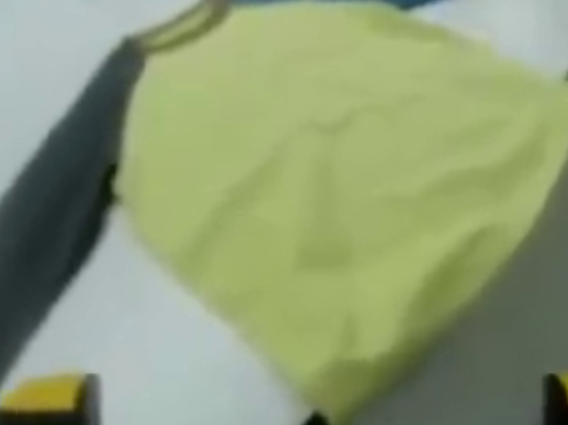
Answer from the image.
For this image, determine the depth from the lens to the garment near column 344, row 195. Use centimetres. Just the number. 28.8
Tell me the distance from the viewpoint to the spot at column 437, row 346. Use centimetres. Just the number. 22.3
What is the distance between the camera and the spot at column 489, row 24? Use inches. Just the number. 16.0
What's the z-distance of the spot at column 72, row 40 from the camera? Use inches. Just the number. 18.2
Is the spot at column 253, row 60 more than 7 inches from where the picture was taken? Yes
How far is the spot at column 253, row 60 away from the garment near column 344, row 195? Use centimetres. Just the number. 18.0
